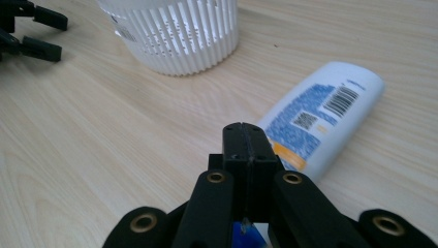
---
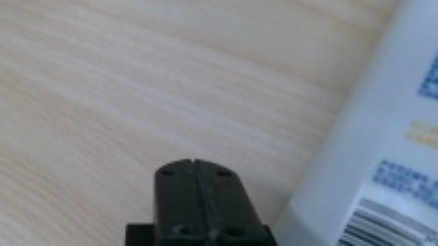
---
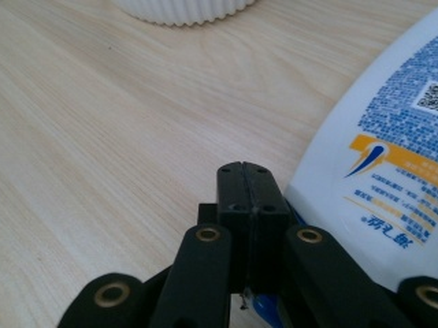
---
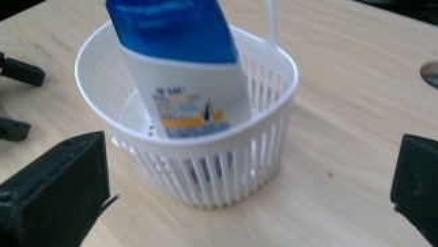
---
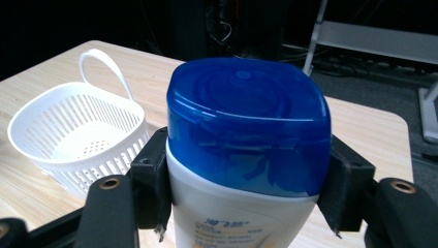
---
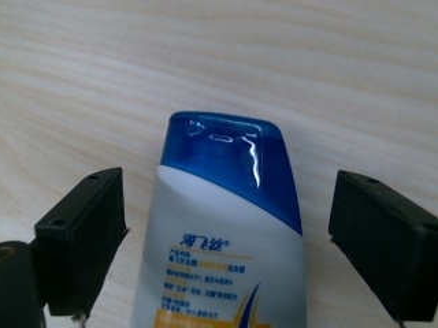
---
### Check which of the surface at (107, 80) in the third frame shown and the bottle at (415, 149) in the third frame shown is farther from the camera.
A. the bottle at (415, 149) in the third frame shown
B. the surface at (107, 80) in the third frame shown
B

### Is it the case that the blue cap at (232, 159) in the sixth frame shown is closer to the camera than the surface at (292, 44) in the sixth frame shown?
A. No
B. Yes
B

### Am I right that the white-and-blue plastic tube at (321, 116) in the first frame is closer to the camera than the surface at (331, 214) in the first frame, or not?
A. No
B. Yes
A

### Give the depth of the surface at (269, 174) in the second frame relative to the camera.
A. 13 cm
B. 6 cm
A

